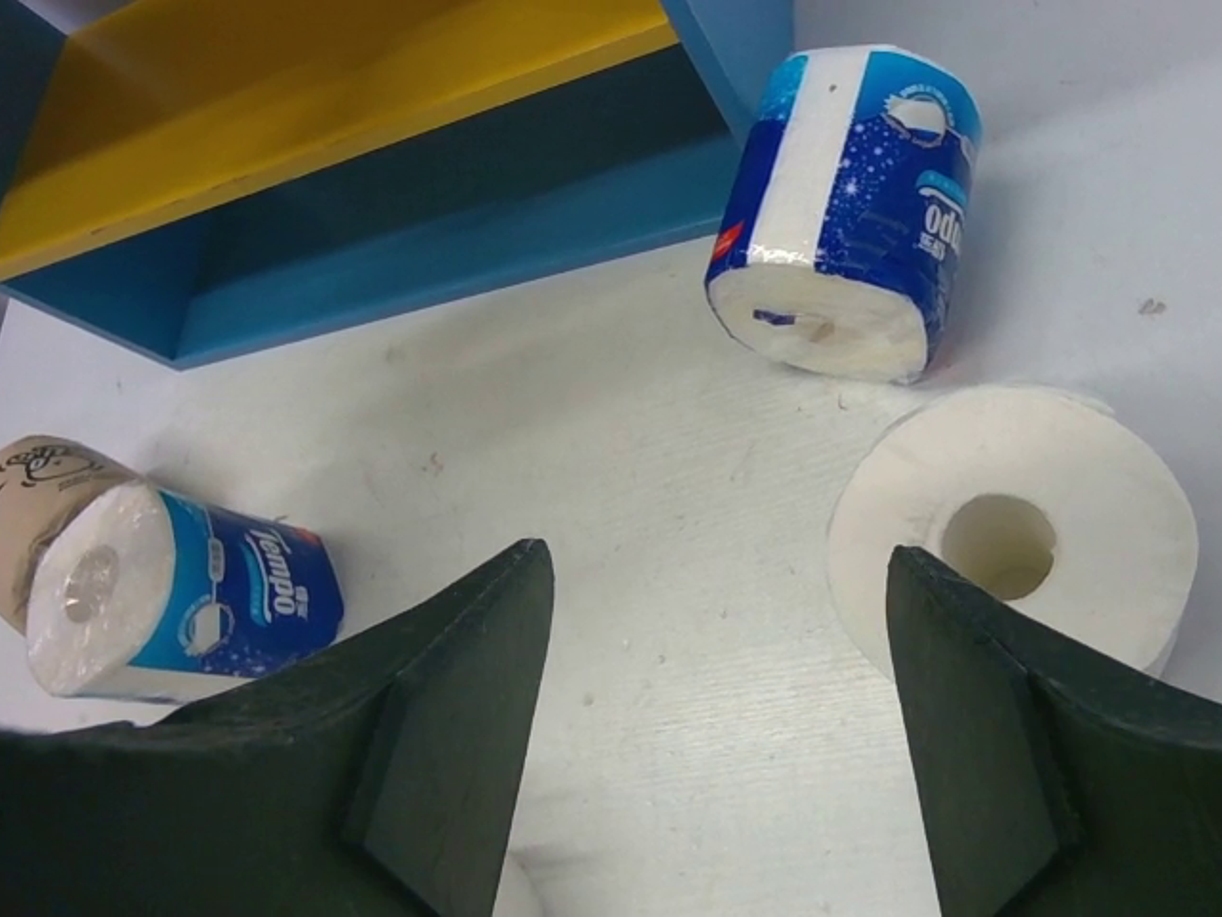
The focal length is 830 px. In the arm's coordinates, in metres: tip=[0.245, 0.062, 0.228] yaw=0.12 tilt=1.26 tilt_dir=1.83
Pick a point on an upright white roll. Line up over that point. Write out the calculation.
Upright white roll: pixel (1018, 520)
Spot straight below the gripper: (936, 682)
Offset right in the picture ~ 0.045 m
Offset up in the picture ~ 0.043 m
Picture right, in the arm's axes = (cos(yaw), sin(yaw)) = (cos(0.12), sin(0.12)) = (0.993, 0.120)
Picture up, in the arm's axes = (-sin(yaw), cos(yaw)) = (-0.120, 0.993)
Move = offset right * picture right + offset up * picture up = 0.045 * (0.993, 0.120) + 0.043 * (-0.120, 0.993) = (0.040, 0.048) m
Goal = tip + move = (0.245, 0.062) + (0.040, 0.048) = (0.285, 0.110) m
Length of the move = sqrt(0.040**2 + 0.048**2) = 0.062 m
Lined up before moving (within 0.02 m)? 0.062 >= 0.02, so no
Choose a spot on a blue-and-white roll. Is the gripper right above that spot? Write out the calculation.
Blue-and-white roll: pixel (856, 211)
Spot straight below the gripper: (936, 682)
Offset right in the picture ~ 0.000 m
Offset up in the picture ~ 0.169 m
Picture right, in the arm's axes = (cos(yaw), sin(yaw)) = (cos(0.12), sin(0.12)) = (0.993, 0.120)
Picture up, in the arm's axes = (-sin(yaw), cos(yaw)) = (-0.120, 0.993)
Move = offset right * picture right + offset up * picture up = 0.000 * (0.993, 0.120) + 0.169 * (-0.120, 0.993) = (-0.020, 0.168) m
Goal = tip + move = (0.245, 0.062) + (-0.020, 0.168) = (0.225, 0.230) m
Length of the move = sqrt((-0.020)**2 + 0.168**2) = 0.169 m
Lined up (within 0.02 m)? 0.169 >= 0.02, so no
